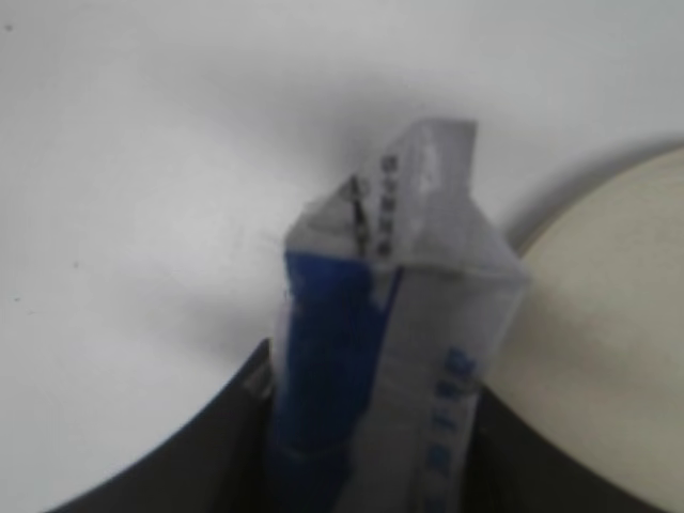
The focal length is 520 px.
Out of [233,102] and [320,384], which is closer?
[320,384]

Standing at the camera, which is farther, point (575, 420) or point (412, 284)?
point (575, 420)

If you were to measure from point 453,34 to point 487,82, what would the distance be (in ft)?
0.060

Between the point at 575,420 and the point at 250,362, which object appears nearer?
the point at 250,362

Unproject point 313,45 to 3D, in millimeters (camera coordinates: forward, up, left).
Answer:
(164, 61, 10)

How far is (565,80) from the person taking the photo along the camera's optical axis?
167mm

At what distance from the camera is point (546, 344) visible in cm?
16.1

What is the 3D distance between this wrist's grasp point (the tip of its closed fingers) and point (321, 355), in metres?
0.041

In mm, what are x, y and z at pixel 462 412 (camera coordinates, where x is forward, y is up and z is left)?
(87, -28, -19)

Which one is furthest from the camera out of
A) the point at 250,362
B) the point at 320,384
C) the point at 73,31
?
the point at 73,31

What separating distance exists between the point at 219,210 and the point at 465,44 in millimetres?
93

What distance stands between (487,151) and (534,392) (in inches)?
3.01

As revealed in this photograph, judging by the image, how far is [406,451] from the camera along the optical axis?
85 mm

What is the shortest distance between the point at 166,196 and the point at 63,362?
6.1 centimetres

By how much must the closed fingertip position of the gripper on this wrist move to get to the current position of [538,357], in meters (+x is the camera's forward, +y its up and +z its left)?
(0.041, -0.003, -0.057)

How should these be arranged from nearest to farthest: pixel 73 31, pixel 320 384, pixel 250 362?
pixel 320 384 < pixel 250 362 < pixel 73 31

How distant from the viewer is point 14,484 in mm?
165

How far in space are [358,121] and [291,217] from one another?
37 millimetres

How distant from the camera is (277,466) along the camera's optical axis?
0.282ft

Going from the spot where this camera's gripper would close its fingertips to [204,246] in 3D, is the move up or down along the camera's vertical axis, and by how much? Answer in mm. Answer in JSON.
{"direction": "up", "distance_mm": 31}

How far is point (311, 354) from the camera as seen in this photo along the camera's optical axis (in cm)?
8.2

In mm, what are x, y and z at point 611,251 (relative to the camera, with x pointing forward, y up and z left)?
(161, -3, -81)

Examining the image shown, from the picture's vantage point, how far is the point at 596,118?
168 millimetres

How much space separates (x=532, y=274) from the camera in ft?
0.527

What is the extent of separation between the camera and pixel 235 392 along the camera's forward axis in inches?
3.64

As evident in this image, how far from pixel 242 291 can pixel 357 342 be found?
0.091m

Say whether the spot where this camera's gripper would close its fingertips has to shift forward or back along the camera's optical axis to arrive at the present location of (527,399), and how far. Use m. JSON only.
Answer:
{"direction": "forward", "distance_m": 0.042}
